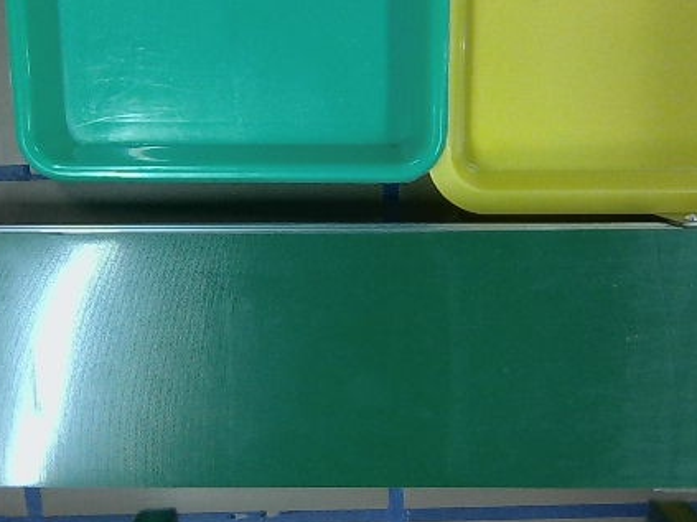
the spot at (x=275, y=97) depth value - 459 mm
point-to-point distance the spot at (x=429, y=521)–the spot at (x=618, y=280) - 216 mm
the spot at (x=0, y=379) camera range - 433 mm
